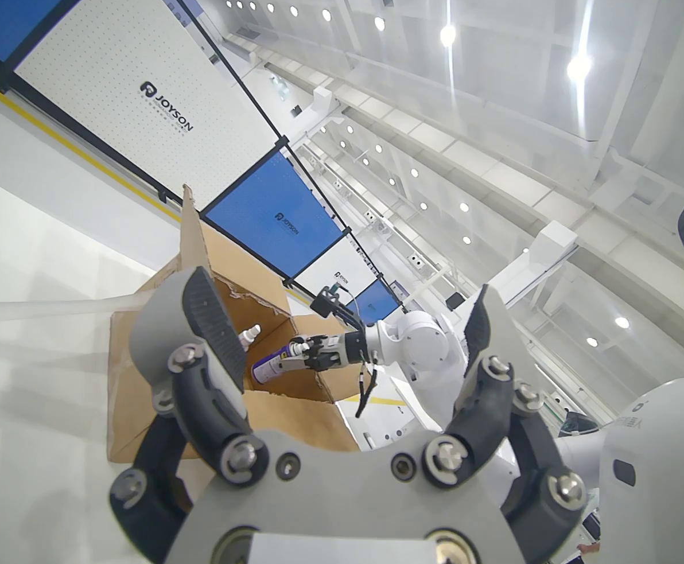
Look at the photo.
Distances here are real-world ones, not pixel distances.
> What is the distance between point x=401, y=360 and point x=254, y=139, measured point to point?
~8.1 ft.
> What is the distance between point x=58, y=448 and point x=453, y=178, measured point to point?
~22.6 ft.
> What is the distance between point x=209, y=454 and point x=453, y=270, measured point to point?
~25.0 ft.
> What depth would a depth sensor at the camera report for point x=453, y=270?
~23.3 ft.
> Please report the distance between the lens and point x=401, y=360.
~1.5 ft.
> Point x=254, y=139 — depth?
~7.6 ft.
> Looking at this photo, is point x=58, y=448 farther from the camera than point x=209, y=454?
Yep.
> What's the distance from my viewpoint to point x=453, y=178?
~19.9 ft.
